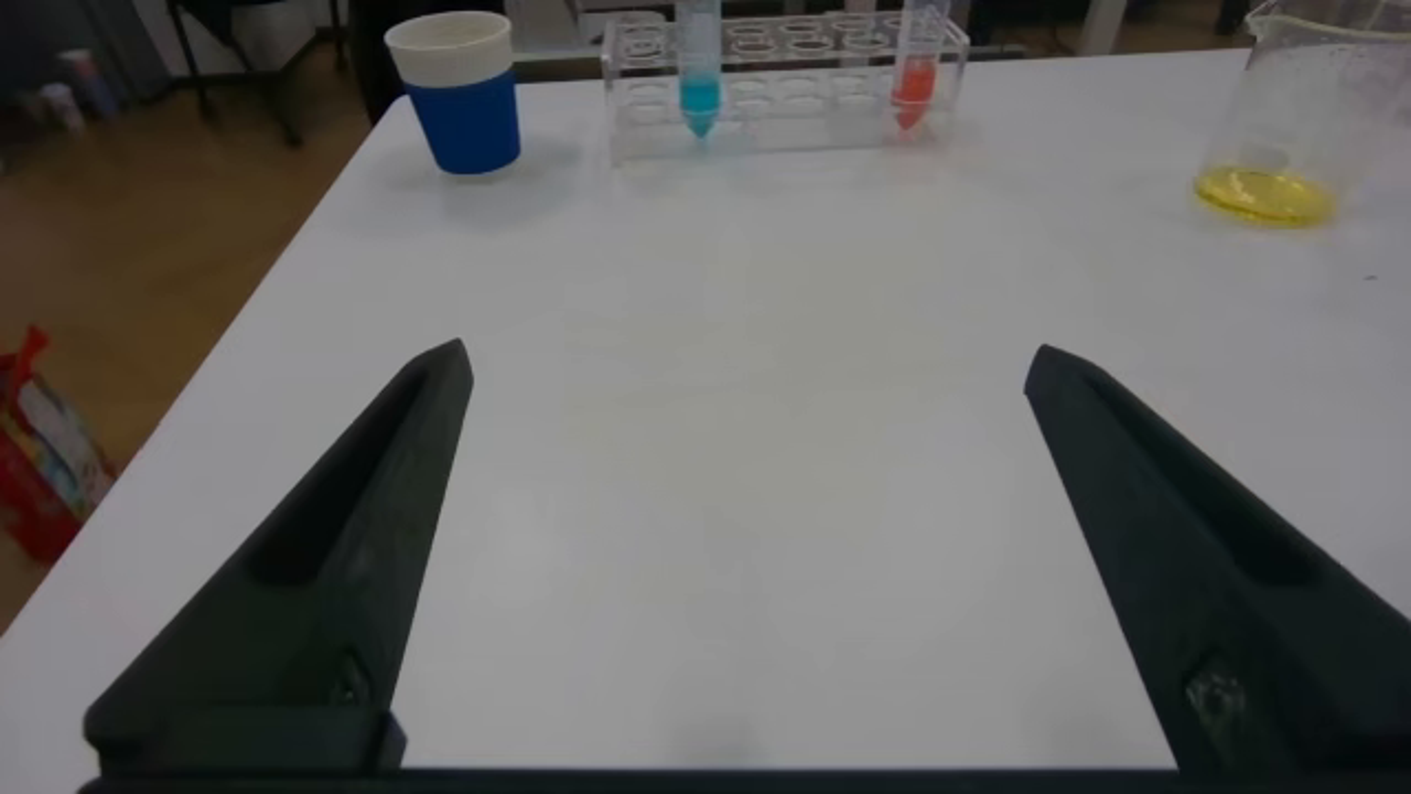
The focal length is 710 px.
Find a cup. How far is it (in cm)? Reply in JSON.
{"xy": [453, 56], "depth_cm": 42.1}
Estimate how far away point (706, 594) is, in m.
0.255
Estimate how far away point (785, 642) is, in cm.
24.0
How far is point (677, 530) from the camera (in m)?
0.275
